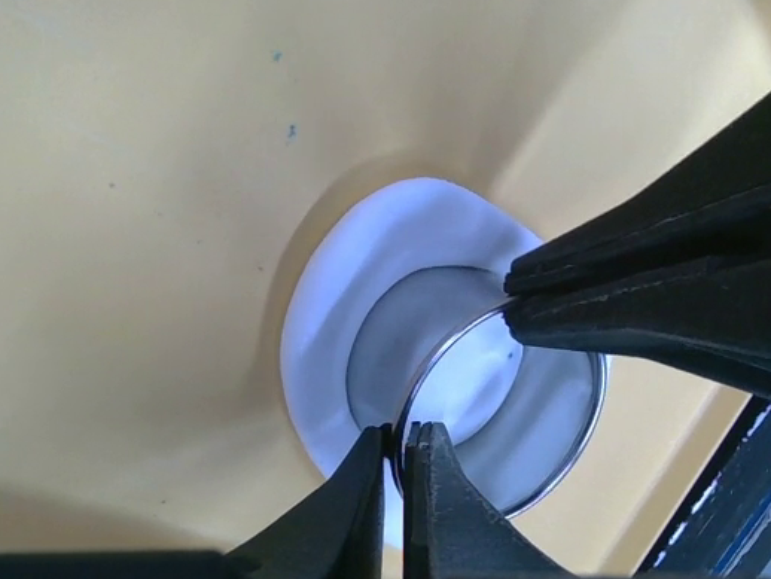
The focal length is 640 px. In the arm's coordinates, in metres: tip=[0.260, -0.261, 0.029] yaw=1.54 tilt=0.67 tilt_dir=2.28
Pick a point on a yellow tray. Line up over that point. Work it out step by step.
Yellow tray: pixel (100, 136)
Going straight down, the gripper lands at: (389, 415)
Error right in the picture ≈ -0.050 m
Error up in the picture ≈ 0.067 m
Picture right, in the arm's axes = (cos(yaw), sin(yaw)) = (cos(1.54), sin(1.54)) = (0.031, 1.000)
Picture up, in the arm's axes = (-sin(yaw), cos(yaw)) = (-1.000, 0.031)
Move = error right * picture right + error up * picture up = -0.050 * (0.031, 1.000) + 0.067 * (-1.000, 0.031) = (-0.069, -0.048) m
Goal = tip + move = (0.260, -0.261) + (-0.069, -0.048) = (0.191, -0.309) m
Length of the move = sqrt((-0.069)^2 + (-0.048)^2) = 0.084 m
Lined up to begin with (within 0.02 m)? 0.084 >= 0.02, so no
